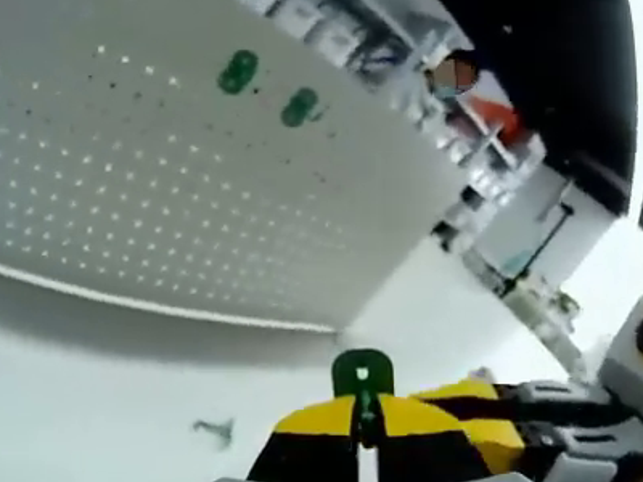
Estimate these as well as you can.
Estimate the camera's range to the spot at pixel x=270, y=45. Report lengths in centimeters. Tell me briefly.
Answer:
The range from the camera to the spot at pixel x=270, y=45 is 28.0cm.
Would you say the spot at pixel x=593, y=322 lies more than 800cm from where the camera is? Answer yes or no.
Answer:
No.
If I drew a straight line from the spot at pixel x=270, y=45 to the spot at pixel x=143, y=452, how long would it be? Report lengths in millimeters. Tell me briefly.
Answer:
Straight-line distance, the spot at pixel x=270, y=45 to the spot at pixel x=143, y=452: 408mm.
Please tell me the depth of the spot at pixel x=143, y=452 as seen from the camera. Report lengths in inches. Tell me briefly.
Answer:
From where the picture was taken, the spot at pixel x=143, y=452 is about 10.1in away.
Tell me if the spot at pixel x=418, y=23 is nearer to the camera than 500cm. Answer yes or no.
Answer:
Yes.
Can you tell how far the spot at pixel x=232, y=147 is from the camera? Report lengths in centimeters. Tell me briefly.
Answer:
The z-distance from the camera to the spot at pixel x=232, y=147 is 33.3cm.
